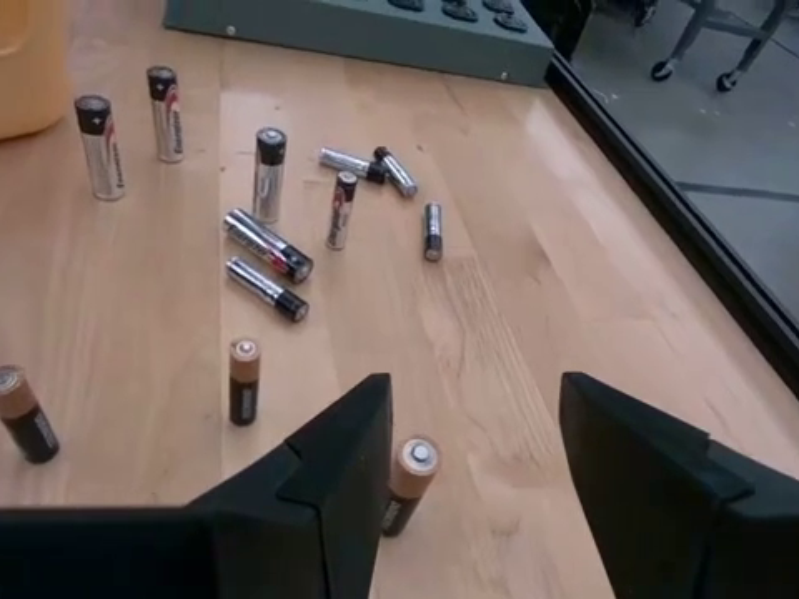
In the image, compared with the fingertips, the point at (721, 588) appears lower.
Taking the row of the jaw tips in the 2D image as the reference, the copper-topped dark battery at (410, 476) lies below it.
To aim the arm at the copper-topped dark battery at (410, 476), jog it 15 mm left and 49 mm down.
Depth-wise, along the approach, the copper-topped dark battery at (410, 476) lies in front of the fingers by 36 mm.
